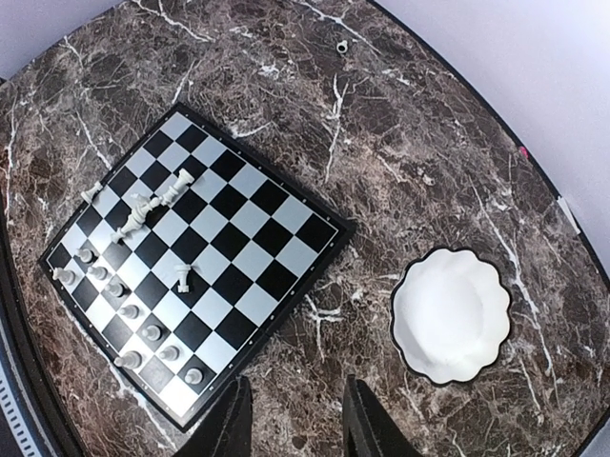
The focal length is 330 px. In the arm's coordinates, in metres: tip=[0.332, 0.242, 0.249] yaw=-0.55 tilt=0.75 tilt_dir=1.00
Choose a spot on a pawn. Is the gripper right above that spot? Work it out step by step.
Pawn: at (193, 376)
Spot straight below the gripper: (293, 350)
Error right in the picture ≈ -0.100 m
Error up in the picture ≈ -0.031 m
Picture right, in the arm's axes = (cos(yaw), sin(yaw)) = (cos(-0.55), sin(-0.55)) = (0.853, -0.523)
Picture up, in the arm's axes = (-sin(yaw), cos(yaw)) = (0.523, 0.853)
Move = error right × picture right + error up × picture up = -0.100 × (0.853, -0.523) + (-0.031) × (0.523, 0.853) = (-0.102, 0.026) m
New position = tip + move = (0.332, 0.242) + (-0.102, 0.026) = (0.230, 0.268) m
Distance to move = √((-0.102)² + 0.026²) = 0.105 m
Lined up (within 0.02 m)? 0.105 ≥ 0.02, so no
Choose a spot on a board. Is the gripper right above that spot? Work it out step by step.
Board: at (257, 238)
Spot straight below the gripper: (293, 350)
Error right in the picture ≈ -0.037 m
Error up in the picture ≈ 0.114 m
Picture right, in the arm's axes = (cos(yaw), sin(yaw)) = (cos(-0.55), sin(-0.55)) = (0.853, -0.523)
Picture up, in the arm's axes = (-sin(yaw), cos(yaw)) = (0.523, 0.853)
Move = error right × picture right + error up × picture up = -0.037 × (0.853, -0.523) + 0.114 × (0.523, 0.853) = (0.028, 0.117) m
New position = tip + move = (0.332, 0.242) + (0.028, 0.117) = (0.360, 0.359) m
Distance to move = √(0.028² + 0.117²) = 0.120 m
Lined up (within 0.02 m)? 0.120 ≥ 0.02, so no
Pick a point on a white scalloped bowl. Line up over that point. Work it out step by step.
White scalloped bowl: at (450, 299)
Spot straight below the gripper: (293, 350)
Error right in the picture ≈ 0.170 m
Error up in the picture ≈ 0.046 m
Picture right, in the arm's axes = (cos(yaw), sin(yaw)) = (cos(-0.55), sin(-0.55)) = (0.853, -0.523)
Picture up, in the arm's axes = (-sin(yaw), cos(yaw)) = (0.523, 0.853)
Move = error right × picture right + error up × picture up = 0.170 × (0.853, -0.523) + 0.046 × (0.523, 0.853) = (0.169, -0.050) m
New position = tip + move = (0.332, 0.242) + (0.169, -0.050) = (0.501, 0.192) m
Distance to move = √(0.169² + (-0.050)²) = 0.176 m
Lined up before the move (within 0.02 m)? 0.176 ≥ 0.02, so no
